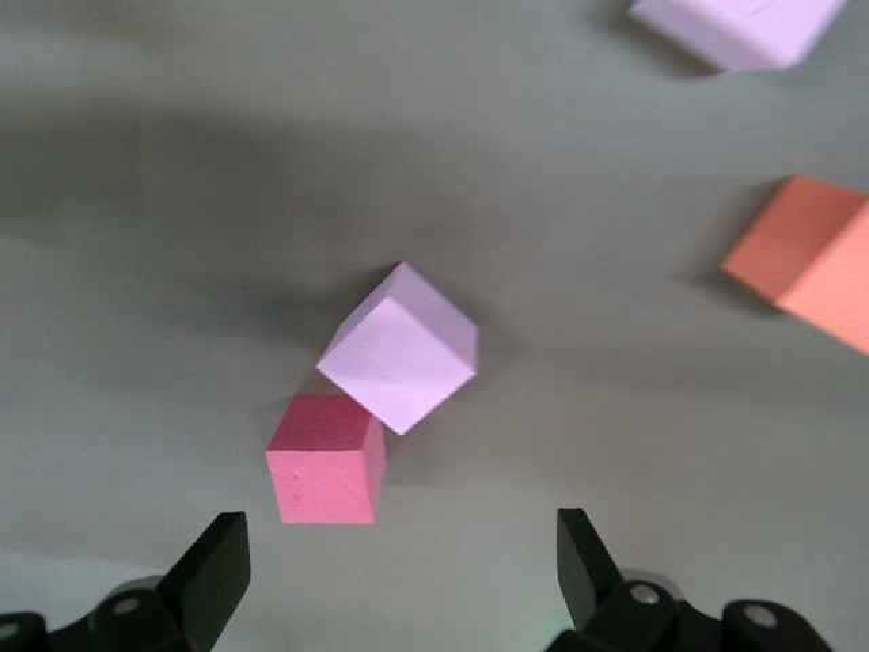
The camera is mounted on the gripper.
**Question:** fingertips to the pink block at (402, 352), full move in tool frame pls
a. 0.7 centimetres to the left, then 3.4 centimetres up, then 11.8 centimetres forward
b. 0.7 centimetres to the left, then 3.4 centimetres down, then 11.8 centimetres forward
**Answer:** a.

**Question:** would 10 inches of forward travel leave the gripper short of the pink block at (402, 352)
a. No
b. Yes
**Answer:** a.

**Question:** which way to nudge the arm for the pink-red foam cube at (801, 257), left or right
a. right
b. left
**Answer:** a.

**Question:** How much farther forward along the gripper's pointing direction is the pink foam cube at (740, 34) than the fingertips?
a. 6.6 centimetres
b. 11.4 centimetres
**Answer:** a.

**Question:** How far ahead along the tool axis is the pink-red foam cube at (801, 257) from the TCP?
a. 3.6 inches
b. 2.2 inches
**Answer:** a.

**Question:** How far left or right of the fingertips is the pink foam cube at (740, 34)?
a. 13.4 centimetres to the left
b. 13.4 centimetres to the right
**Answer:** b.

